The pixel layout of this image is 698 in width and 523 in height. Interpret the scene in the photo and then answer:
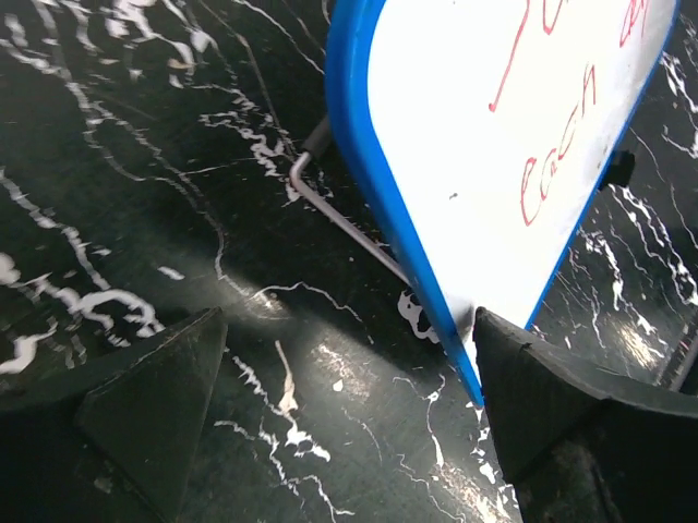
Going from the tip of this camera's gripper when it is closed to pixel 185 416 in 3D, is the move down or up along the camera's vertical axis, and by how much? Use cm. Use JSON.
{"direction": "down", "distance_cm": 2.2}

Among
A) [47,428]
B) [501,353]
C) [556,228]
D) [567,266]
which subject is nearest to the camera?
[47,428]

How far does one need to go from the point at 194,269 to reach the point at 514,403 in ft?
0.46

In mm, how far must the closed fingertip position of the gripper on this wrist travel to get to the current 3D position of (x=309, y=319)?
62

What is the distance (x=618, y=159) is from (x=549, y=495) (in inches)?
10.00

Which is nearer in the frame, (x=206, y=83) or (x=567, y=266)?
(x=206, y=83)

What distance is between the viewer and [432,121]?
0.281 feet

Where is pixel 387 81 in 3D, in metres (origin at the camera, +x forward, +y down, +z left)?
(0.070, -0.031, -0.006)

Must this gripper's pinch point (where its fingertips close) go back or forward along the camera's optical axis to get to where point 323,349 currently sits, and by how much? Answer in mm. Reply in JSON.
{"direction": "forward", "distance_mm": 60}

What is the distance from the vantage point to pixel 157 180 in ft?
0.60

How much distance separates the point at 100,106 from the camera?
0.580ft

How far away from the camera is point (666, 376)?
1.047 ft

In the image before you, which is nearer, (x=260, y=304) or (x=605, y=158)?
(x=260, y=304)

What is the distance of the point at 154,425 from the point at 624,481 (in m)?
0.09

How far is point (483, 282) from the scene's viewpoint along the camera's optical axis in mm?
147

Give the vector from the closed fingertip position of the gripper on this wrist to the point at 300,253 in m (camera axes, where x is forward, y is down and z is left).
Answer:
(0.058, -0.025, 0.023)

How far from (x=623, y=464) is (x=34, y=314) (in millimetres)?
192

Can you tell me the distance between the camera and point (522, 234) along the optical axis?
0.540 ft

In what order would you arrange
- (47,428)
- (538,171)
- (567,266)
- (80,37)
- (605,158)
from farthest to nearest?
(567,266)
(605,158)
(80,37)
(538,171)
(47,428)

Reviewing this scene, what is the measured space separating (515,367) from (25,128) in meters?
0.20

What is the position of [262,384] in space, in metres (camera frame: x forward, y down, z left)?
(0.197, 0.055, 0.041)

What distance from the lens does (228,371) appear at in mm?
191

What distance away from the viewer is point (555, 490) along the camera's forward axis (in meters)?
0.09

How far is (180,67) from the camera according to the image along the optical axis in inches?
7.49

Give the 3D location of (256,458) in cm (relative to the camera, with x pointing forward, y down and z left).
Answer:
(19.4, 8.8, 4.3)

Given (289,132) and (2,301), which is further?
(289,132)

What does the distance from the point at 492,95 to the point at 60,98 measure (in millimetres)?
169
